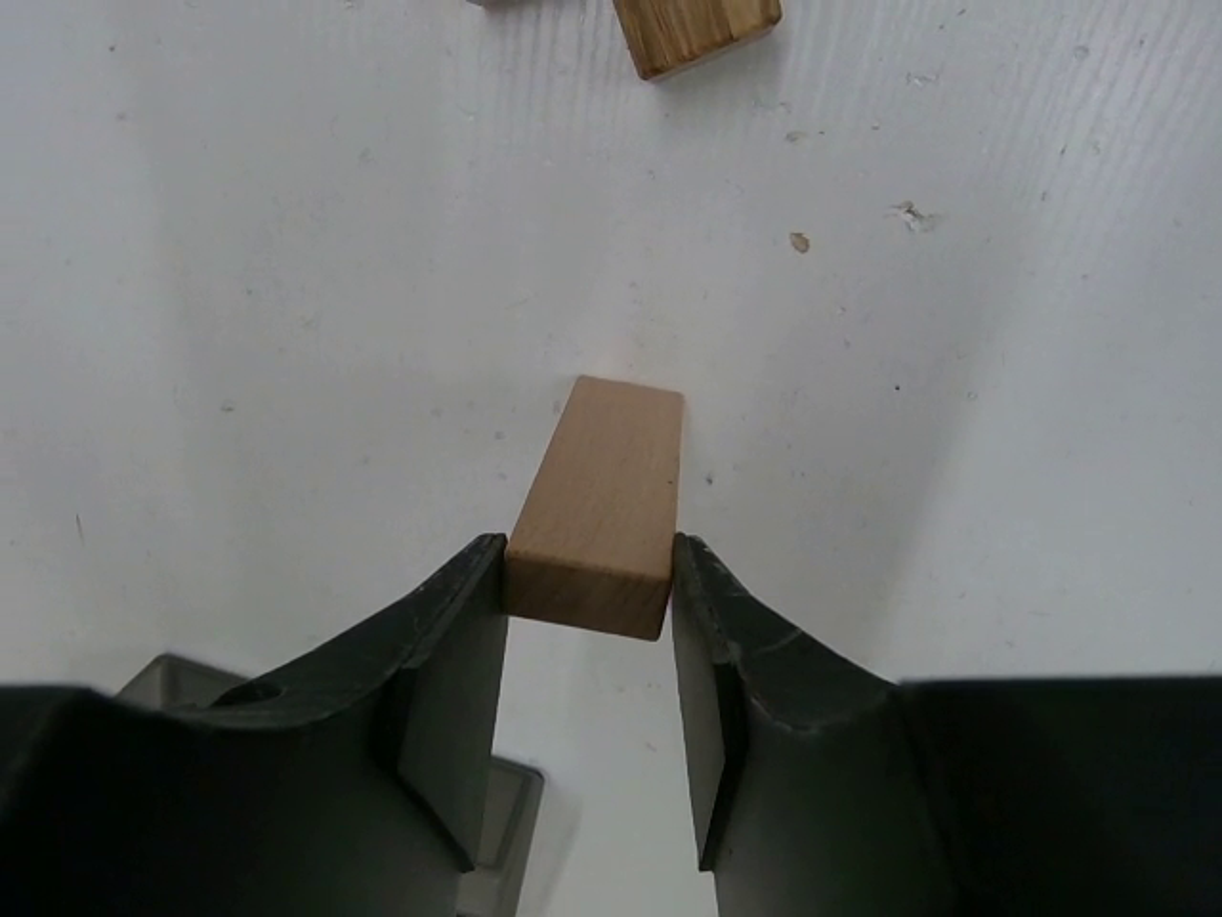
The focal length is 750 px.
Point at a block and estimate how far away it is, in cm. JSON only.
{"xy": [587, 554], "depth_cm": 13.1}
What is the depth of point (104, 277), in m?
0.211
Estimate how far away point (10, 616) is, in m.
0.278
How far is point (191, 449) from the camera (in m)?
0.234
